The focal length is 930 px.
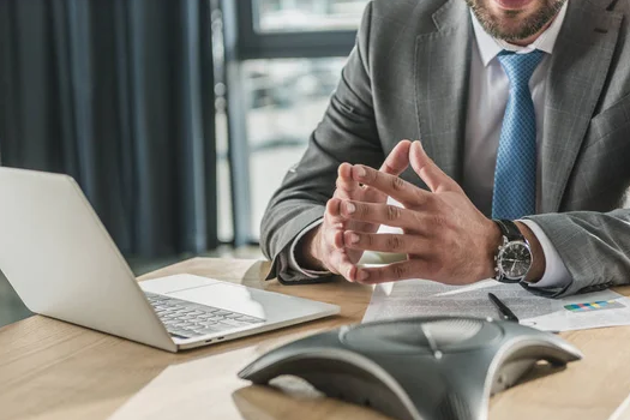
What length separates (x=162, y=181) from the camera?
3.93m

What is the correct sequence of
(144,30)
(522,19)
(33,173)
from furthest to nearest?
(144,30) → (522,19) → (33,173)

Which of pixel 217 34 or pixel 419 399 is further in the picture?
pixel 217 34

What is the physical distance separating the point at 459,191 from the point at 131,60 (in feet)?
9.93

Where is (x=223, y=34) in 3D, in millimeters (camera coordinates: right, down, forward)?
(-380, -732, 3868)

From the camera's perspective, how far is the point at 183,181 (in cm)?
394

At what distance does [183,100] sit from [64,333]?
2.97 metres

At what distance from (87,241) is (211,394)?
0.67 ft

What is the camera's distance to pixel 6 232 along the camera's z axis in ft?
3.22

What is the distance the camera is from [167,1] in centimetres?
382

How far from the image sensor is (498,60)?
155cm

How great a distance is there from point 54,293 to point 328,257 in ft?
1.09

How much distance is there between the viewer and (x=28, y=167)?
13.4 ft

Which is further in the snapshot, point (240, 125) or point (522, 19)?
point (240, 125)

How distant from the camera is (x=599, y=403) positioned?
0.70m

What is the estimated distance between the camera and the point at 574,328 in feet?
2.98

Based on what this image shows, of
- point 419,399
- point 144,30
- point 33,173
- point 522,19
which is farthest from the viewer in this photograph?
point 144,30

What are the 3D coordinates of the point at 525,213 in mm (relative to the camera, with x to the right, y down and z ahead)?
(332, 5, 1459)

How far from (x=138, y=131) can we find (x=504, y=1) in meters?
2.61

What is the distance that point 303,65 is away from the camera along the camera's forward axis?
408 cm

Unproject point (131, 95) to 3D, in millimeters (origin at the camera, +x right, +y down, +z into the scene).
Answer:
(-778, -485, 3938)

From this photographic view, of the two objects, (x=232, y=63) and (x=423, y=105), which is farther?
(x=232, y=63)

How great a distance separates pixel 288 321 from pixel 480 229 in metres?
0.27
